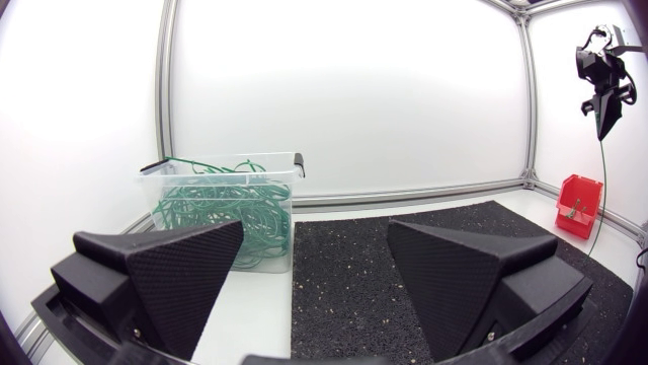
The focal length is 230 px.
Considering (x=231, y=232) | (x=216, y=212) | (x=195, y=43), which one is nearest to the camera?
(x=231, y=232)

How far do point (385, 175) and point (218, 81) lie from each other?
0.55m

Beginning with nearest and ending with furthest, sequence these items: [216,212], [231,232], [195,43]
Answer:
[231,232], [216,212], [195,43]

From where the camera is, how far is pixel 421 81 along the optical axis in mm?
601

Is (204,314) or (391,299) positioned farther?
(391,299)

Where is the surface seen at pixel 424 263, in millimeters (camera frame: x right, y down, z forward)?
(39, 35, 69)

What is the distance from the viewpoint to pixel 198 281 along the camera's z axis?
0.07 m

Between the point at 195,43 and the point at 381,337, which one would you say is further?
the point at 195,43

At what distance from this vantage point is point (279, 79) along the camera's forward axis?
22.83 inches

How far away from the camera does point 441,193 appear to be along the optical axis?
2.069 ft

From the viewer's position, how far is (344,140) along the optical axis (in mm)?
623

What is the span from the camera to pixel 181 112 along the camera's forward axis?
0.58m

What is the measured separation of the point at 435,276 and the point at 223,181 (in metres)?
0.28

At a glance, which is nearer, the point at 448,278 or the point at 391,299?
the point at 448,278

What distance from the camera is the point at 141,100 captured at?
17.89 inches

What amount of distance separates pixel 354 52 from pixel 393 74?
0.416ft

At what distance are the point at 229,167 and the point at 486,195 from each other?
815mm

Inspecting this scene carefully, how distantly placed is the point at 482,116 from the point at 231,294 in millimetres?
870

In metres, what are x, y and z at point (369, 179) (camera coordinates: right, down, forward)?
(0.157, 0.042, 0.650)

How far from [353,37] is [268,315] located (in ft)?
2.17

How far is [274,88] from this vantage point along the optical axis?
0.58 meters

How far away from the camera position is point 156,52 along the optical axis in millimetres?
490

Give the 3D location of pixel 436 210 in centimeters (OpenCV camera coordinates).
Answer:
(32.4, 11.9, 54.0)
